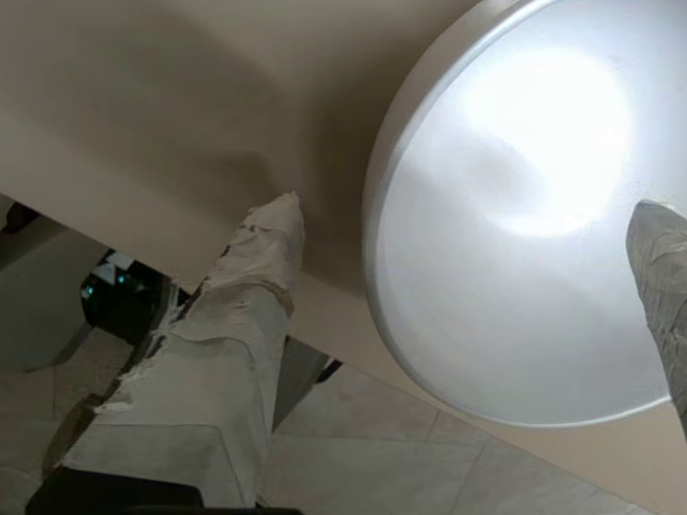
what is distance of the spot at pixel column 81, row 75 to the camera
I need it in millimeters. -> Approx. 154 millimeters
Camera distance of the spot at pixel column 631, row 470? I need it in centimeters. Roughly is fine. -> Approx. 27 centimeters
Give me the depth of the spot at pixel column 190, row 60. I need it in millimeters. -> Approx. 154 millimeters
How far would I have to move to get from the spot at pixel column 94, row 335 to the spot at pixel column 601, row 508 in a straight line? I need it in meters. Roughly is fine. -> Approx. 1.63 meters
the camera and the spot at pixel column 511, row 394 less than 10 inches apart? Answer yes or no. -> Yes
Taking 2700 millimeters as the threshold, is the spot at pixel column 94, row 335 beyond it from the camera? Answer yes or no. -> No
